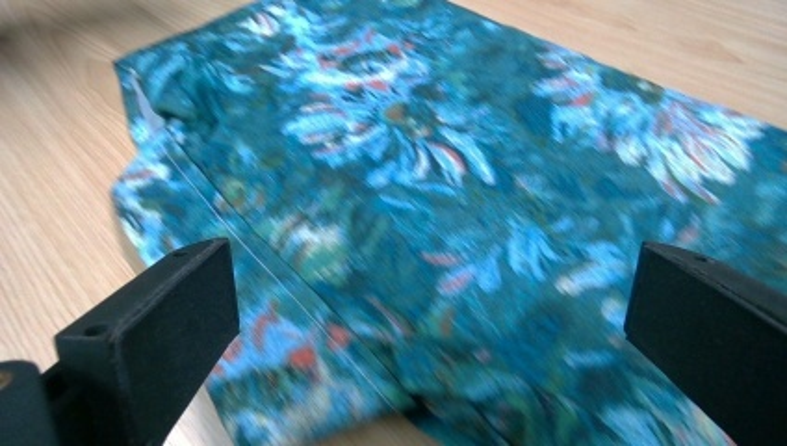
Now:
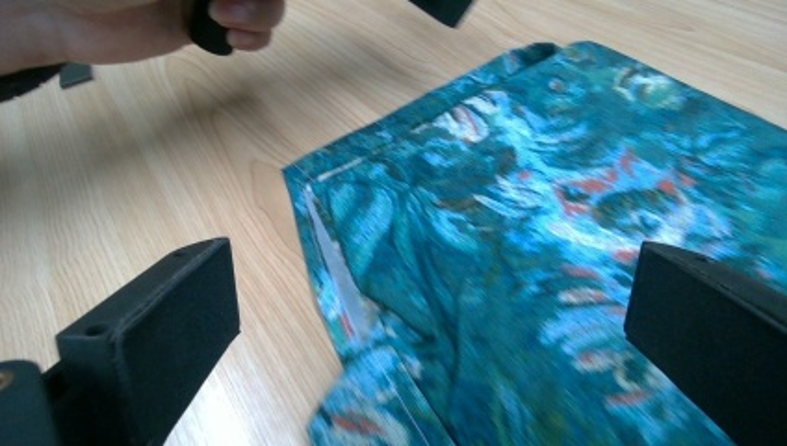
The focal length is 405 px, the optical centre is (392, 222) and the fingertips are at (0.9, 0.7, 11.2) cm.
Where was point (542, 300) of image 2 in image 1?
[290, 113]
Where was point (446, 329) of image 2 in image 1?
[209, 122]
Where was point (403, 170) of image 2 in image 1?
[202, 47]
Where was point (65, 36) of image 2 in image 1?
out of view
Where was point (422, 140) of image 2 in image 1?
[223, 32]
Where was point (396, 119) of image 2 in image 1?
[210, 25]
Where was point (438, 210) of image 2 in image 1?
[231, 75]
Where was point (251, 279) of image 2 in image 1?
[81, 131]
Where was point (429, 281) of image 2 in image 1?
[208, 105]
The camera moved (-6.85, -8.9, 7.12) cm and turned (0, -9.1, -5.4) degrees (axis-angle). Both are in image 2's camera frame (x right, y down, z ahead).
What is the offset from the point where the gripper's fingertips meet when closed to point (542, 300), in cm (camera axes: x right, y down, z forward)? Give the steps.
In image 1: (290, 113)
Lens distortion: small
With the camera's turn undone = (290, 113) rotated by (0, 9.1, 5.4) degrees = (367, 110)
Disparity in y = 110 − 300 = -190 px
Pixels from centre = 110 − 222 = -112 px
Depth = (focal length × move down − pixels from centre × move ahead) ÷ disparity = (405 × (-8.9) − (-112) × 7.12) ÷ (-190) = (-3604.5 − (-797.44)) ÷ (-190) = -2807.06 ÷ (-190) = 14.8 cm
Right of the camera = (x − centre x) × depth ÷ focal length = (542 − 392) × 14.8 ÷ 405 = 5.5 cm
Down from the camera = (y − centre y) × depth ÷ focal length = (300 − 222) × 14.8 ÷ 405 = 2.9 cm
Offset = (right, down, depth) − fingertips = (5.5, 2.9, 14.8) − (0.9, 0.7, 11.2) = (4.6, 2.2, 3.6) cm
Is that point where the fingertips would close? no
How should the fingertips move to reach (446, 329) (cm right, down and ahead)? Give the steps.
In image 1: (209, 122)
Lens distortion: small
With the camera's turn undone = (209, 122) rotated by (0, 9.1, 5.4) degrees = (291, 114)
Disparity in y = 114 − 329 = -215 px
Pixels from centre = 114 − 222 = -108 px
Depth = (focal length × move down − pixels from centre × move ahead) ÷ disparity = (405 × (-8.9) − (-108) × 7.12) ÷ (-215) = (-3604.5 − (-768.96)) ÷ (-215) = -2835.54 ÷ (-215) = 13.2 cm
Right of the camera = (x − centre x) × depth ÷ focal length = (446 − 392) × 13.2 ÷ 405 = 1.8 cm
Down from the camera = (y − centre y) × depth ÷ focal length = (329 − 222) × 13.2 ÷ 405 = 3.5 cm
Offset = (right, down, depth) − fingertips = (1.8, 3.5, 13.2) − (0.9, 0.7, 11.2) = (0.9, 2.8, 2.0) cm
Is that point where the fingertips would close? no
